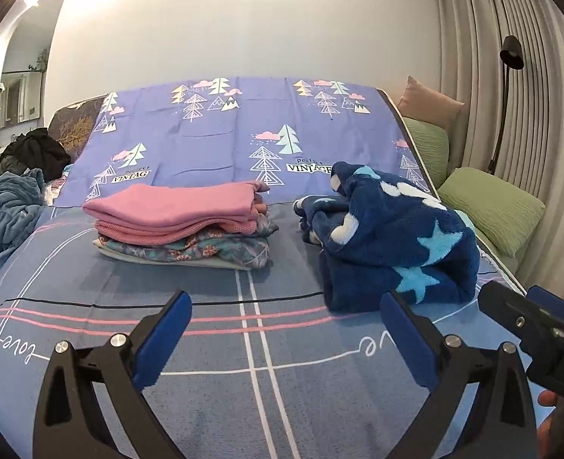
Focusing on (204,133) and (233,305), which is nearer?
(233,305)

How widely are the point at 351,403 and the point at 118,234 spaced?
262 millimetres

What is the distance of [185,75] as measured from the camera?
37.25 inches

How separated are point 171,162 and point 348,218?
0.68 meters

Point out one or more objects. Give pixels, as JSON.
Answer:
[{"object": "blue blanket", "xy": [8, 208]}]

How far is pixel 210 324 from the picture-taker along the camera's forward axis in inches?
7.11

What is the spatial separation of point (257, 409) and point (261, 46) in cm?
134.3

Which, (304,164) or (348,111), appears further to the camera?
(348,111)

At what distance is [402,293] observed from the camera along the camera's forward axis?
0.628 feet

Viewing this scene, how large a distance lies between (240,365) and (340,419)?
8.2cm

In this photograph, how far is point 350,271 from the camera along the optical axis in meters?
0.20

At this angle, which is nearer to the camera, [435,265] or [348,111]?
[435,265]

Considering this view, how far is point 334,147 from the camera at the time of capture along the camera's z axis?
32.27 inches

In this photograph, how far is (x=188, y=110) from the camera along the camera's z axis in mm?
849

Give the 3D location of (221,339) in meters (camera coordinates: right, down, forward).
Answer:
(-0.049, 0.088, 0.168)

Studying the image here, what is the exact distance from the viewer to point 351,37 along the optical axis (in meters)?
0.93

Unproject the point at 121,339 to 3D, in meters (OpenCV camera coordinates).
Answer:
(-0.058, 0.040, 0.063)

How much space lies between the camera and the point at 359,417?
0.360 feet
